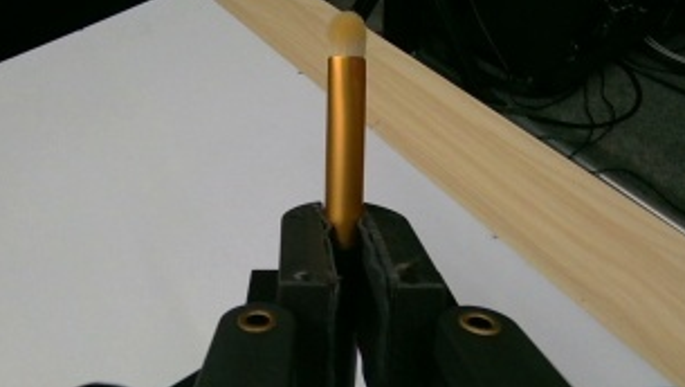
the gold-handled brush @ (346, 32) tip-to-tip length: 4.5 centimetres
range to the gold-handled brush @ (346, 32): 9.2 centimetres
